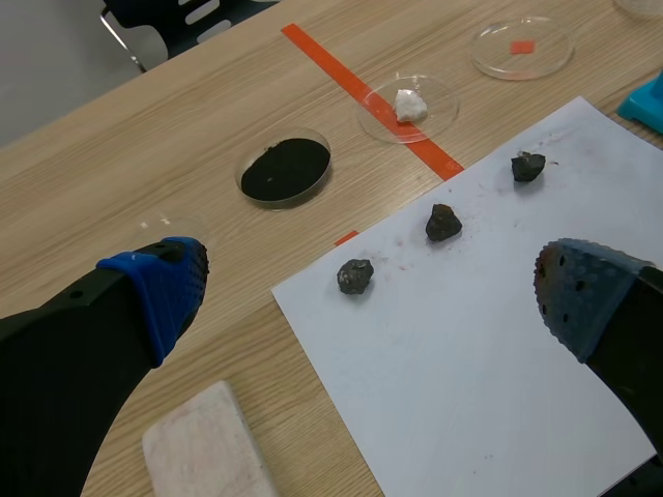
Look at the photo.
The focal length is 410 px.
What's the distance from my viewpoint to the spot at x=251, y=220? I need it in cm.
=> ~35 centimeters
Estimate the camera's range to the spot at x=455, y=156. I need it in cm.
=> ~34 centimeters
Please report the distance between the lens and the spot at x=231, y=35. I need it in cm.
=> ~52 centimeters
What's the distance from my viewpoint to the spot at x=166, y=176? I need it in cm.
=> ~40 centimeters
Which is closer to where the photo was taken from, the spot at x=46, y=468 or the spot at x=116, y=46?
=> the spot at x=46, y=468
